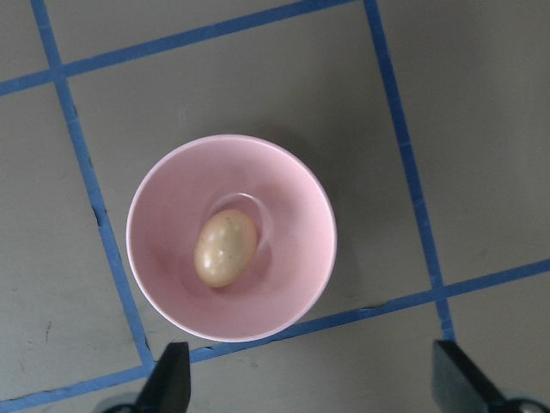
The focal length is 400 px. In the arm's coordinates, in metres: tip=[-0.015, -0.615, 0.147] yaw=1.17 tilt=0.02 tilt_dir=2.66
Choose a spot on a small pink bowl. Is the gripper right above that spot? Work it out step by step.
Small pink bowl: pixel (292, 284)
Spot straight below the gripper: (294, 273)
Offset right in the picture ≈ -0.002 m
Offset up in the picture ≈ -0.008 m
Picture right, in the arm's axes = (cos(yaw), sin(yaw)) = (cos(1.17), sin(1.17)) = (0.390, 0.921)
Picture up, in the arm's axes = (-sin(yaw), cos(yaw)) = (-0.921, 0.390)
Move = offset right × picture right + offset up × picture up = -0.002 × (0.390, 0.921) + (-0.008) × (-0.921, 0.390) = (0.007, -0.005) m
New position = tip + move = (-0.015, -0.615) + (0.007, -0.005) = (-0.008, -0.620) m
Distance to move = √(0.007² + (-0.005)²) = 0.009 m
Lined up (within 0.02 m)? 0.009 < 0.02, so yes
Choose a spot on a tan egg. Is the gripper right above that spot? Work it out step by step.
Tan egg: pixel (225, 249)
Spot straight below the gripper: (294, 273)
Offset right in the picture ≈ -0.048 m
Offset up in the picture ≈ 0.019 m
Picture right, in the arm's axes = (cos(yaw), sin(yaw)) = (cos(1.17), sin(1.17)) = (0.390, 0.921)
Picture up, in the arm's axes = (-sin(yaw), cos(yaw)) = (-0.921, 0.390)
Move = offset right × picture right + offset up × picture up = -0.048 × (0.390, 0.921) + 0.019 × (-0.921, 0.390) = (-0.036, -0.037) m
New position = tip + move = (-0.015, -0.615) + (-0.036, -0.037) = (-0.051, -0.652) m
Distance to move = √((-0.036)² + (-0.037)²) = 0.052 m
Lined up (within 0.02 m)? 0.052 ≥ 0.02, so no
